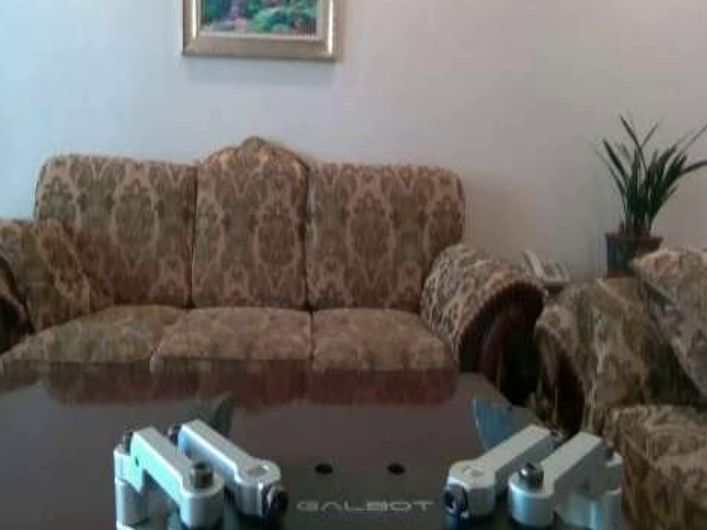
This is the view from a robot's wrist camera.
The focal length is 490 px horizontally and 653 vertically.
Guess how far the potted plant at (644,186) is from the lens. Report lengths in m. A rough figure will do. 2.6 m
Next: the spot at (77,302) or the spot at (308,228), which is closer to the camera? the spot at (77,302)
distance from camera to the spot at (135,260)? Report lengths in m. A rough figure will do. 2.2 m
